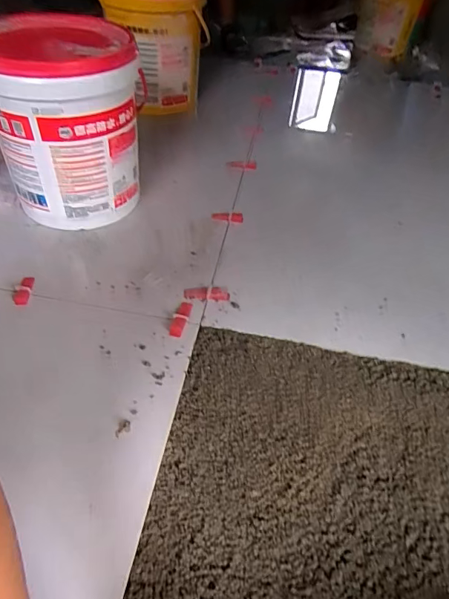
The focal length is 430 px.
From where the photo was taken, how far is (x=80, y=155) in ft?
2.71

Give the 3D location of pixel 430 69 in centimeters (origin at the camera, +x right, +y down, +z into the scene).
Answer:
(97.0, -108.1, 203.3)

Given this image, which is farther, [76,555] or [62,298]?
[62,298]

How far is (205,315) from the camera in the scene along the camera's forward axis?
2.631 ft

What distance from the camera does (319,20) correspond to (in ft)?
7.75

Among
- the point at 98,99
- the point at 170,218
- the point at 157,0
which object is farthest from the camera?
the point at 157,0

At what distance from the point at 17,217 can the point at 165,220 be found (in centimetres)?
32.9

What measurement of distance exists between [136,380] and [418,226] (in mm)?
968

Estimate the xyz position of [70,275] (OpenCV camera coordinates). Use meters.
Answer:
(-0.309, -0.047, 0.858)

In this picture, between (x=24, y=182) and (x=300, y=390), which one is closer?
(x=300, y=390)

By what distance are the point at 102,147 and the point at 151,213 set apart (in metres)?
0.20

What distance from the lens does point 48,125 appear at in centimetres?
76.6

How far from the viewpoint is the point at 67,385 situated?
67.5 cm

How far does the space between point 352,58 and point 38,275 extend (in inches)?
73.89

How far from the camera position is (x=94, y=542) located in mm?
537

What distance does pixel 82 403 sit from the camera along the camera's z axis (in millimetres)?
653

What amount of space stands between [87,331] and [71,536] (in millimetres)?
328

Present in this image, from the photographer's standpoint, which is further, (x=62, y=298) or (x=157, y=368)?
(x=62, y=298)

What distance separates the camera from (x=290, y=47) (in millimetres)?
2100

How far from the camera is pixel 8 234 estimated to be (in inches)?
36.12

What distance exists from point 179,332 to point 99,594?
39.7 centimetres

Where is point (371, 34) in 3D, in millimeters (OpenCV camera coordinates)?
(649, -1171, 1912)

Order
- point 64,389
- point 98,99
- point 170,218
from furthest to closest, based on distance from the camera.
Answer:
point 170,218 → point 98,99 → point 64,389
